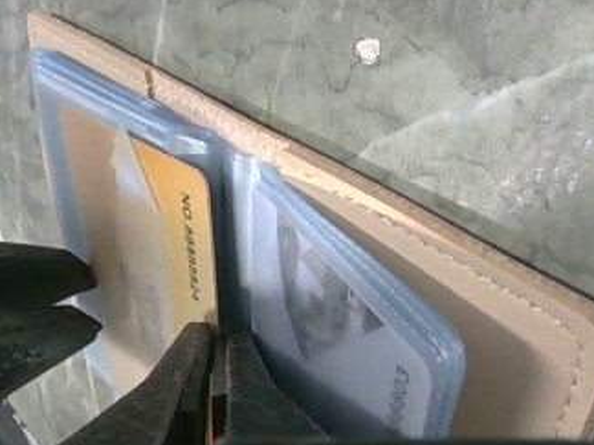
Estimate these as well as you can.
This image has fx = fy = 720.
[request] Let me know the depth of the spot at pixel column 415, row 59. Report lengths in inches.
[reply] It's about 3.7 inches away.
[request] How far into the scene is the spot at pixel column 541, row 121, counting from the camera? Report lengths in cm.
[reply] 8.4 centimeters, roughly.
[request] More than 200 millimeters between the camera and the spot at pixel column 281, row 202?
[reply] no
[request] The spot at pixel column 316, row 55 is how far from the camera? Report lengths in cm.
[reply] It's roughly 10.9 centimeters from the lens.
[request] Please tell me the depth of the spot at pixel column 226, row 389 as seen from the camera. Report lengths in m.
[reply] Looks like 0.104 meters.
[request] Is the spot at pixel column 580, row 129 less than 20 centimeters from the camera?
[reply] yes
